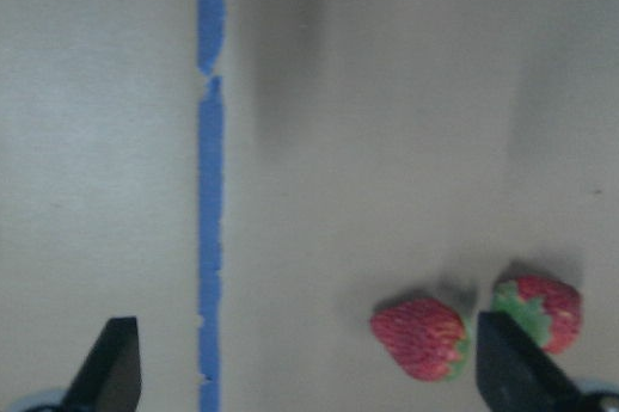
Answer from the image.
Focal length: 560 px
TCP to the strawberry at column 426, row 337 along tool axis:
5.3cm
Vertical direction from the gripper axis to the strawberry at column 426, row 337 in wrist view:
Down
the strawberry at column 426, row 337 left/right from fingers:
5.1cm right
